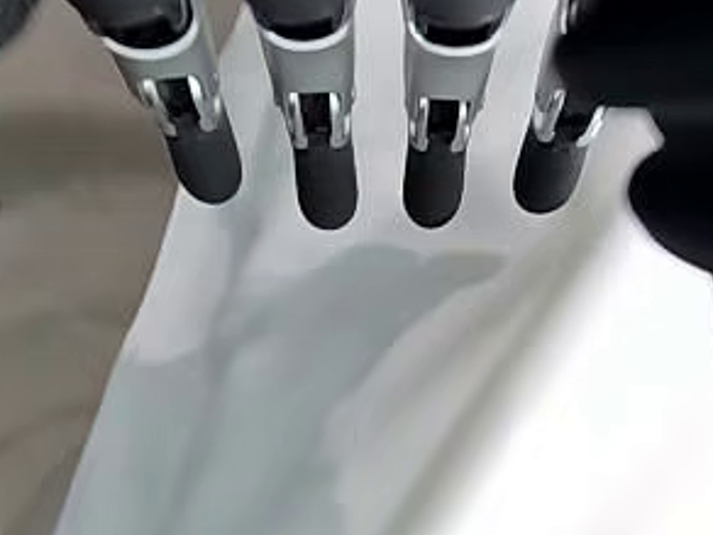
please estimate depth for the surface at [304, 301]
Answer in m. 0.209 m
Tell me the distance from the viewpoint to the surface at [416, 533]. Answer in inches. 6.3 in
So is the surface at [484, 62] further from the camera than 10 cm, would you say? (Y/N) Y
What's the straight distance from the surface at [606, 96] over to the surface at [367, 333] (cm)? 13.7 cm
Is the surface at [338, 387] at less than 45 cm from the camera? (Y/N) Y
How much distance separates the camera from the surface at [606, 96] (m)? 0.064 m
